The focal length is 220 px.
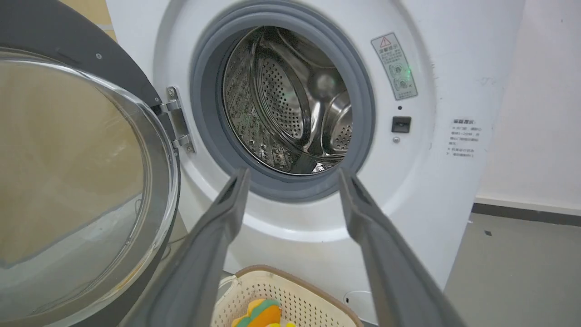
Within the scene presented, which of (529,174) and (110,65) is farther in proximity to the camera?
(529,174)

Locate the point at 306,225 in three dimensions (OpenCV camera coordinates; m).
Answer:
(0.034, 0.125, 0.449)

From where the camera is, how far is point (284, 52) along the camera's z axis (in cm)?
67.0

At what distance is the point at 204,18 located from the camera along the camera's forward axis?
0.340 m

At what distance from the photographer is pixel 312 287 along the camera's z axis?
45.5 cm

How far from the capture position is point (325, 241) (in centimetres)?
42.8

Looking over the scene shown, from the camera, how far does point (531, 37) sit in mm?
512

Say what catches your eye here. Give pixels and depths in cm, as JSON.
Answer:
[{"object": "metal hinge", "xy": [179, 120], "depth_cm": 45.3}, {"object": "steel drum", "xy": [291, 105], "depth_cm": 74.3}]

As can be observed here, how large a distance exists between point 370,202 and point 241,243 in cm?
51.8

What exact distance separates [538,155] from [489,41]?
68.2cm

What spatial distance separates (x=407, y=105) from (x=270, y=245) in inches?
15.37

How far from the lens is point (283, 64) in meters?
0.690

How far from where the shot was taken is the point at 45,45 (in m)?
0.275

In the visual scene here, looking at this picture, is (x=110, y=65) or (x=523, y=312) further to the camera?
(x=523, y=312)

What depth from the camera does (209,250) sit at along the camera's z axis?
0.232ft

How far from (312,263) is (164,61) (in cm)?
49.8

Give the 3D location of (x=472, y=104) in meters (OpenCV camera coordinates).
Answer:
(0.203, -0.065, 0.239)

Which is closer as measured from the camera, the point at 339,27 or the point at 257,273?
the point at 339,27
